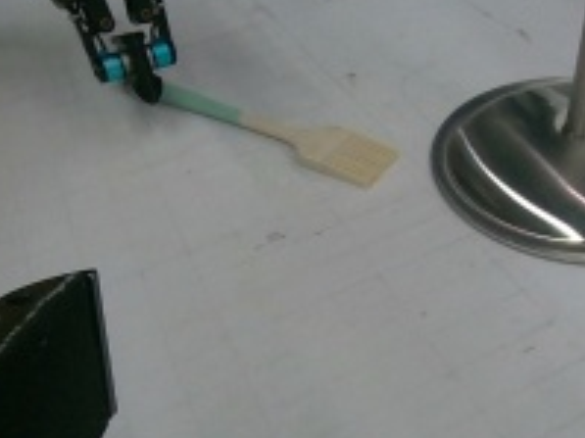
Of the spot at pixel [510, 154] and the spot at pixel [521, 427], the more remote from the camera is the spot at pixel [510, 154].
Going straight from the spot at pixel [124, 48] to the spot at pixel [77, 204] covers 9.2 cm.
From the viewpoint of this photo, the spot at pixel [124, 48] is 37.0 cm away.
Measured from the camera, the closer of the spot at pixel [77, 204] and the spot at pixel [398, 245] is the spot at pixel [398, 245].
As far as I can tell, the spot at pixel [36, 51] is 49.1 cm from the camera.
